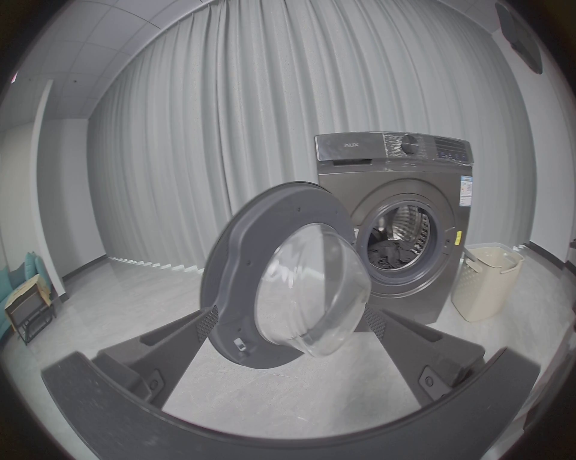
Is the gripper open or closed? It is open.
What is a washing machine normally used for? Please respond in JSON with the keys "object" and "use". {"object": "washing machine", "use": "washing clothes and other laundry"}
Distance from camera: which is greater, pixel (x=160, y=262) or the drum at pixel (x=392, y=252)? The farther one is pixel (x=160, y=262).
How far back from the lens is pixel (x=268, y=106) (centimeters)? Approximately 85.2cm.
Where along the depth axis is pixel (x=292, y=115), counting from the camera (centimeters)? Maybe 87.2cm.
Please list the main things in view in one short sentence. A washing machine with its door open, a laundry basket, long curtains and the jaws of a gripper are in view.
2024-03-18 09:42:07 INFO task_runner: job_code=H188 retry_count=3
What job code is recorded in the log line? H188
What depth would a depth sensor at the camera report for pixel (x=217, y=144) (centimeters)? 96.7cm or so.
